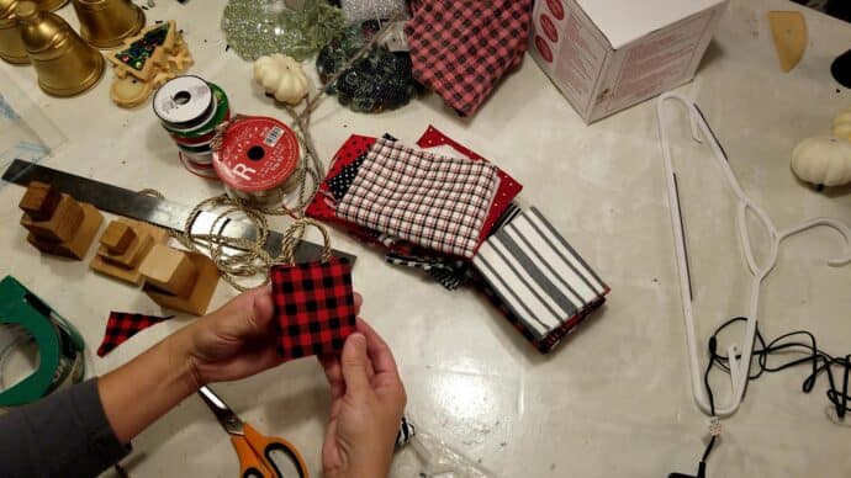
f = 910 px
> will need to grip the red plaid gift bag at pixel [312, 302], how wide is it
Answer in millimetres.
81 millimetres
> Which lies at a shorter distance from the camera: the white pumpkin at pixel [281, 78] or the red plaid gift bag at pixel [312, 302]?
the red plaid gift bag
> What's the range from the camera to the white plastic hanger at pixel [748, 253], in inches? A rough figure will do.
44 inches
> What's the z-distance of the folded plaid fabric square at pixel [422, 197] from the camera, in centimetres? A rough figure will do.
110 centimetres
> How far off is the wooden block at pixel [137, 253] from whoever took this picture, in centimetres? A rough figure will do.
111 centimetres
